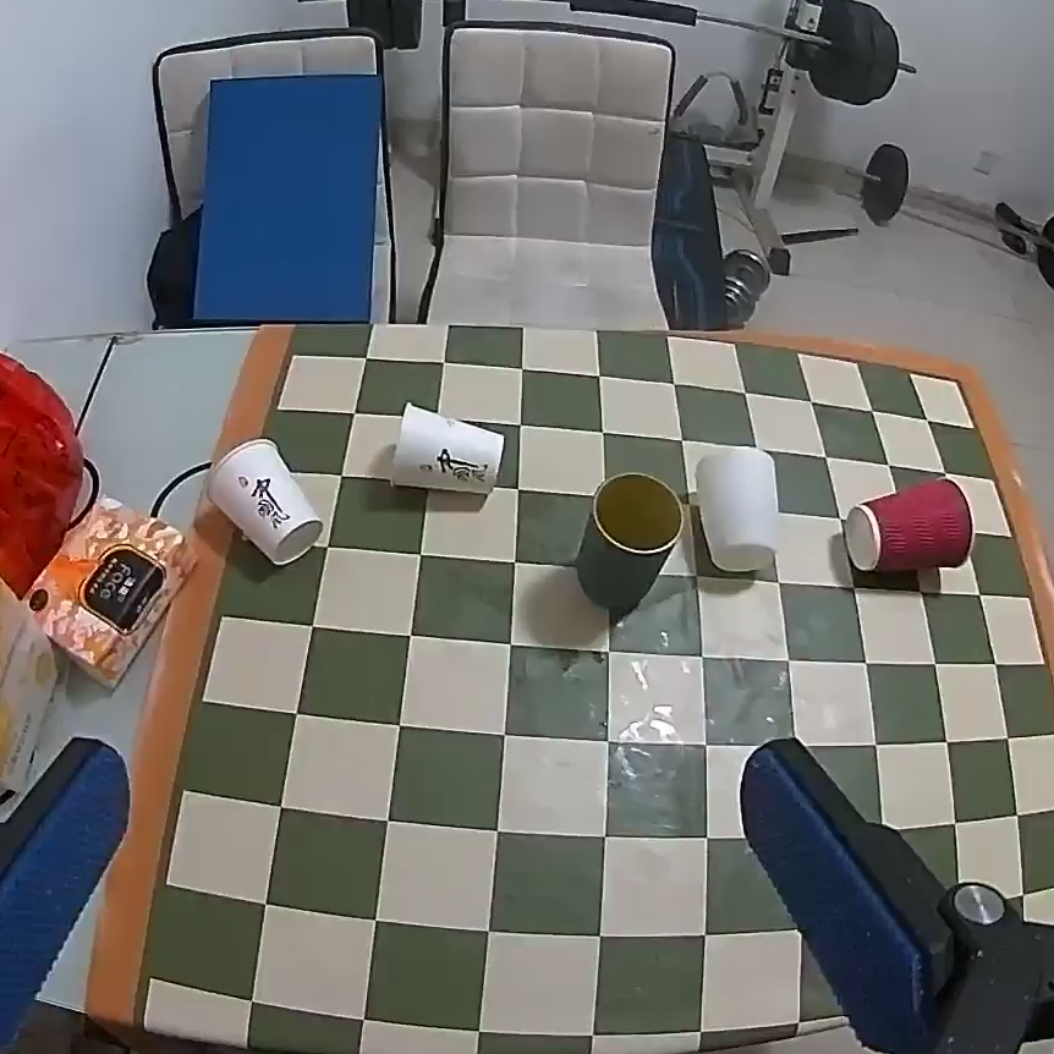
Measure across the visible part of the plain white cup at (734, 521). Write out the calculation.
True span ≈ 11.1 cm
Edge pixels: (734, 446), (734, 574)
Apparent span = 574 − 446 = 128 px
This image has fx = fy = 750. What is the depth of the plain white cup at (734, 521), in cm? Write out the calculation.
Depth = focal length × true span / apparent span = 750 × 11.1 / 128 = 65.0 cm
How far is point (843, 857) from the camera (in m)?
0.079
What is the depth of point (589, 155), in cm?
123.4
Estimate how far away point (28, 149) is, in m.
0.777
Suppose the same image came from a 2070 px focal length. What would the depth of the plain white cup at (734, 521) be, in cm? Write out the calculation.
Depth = focal length × true span / apparent span = 2070 × 11.1 / 128 = 179.5 cm
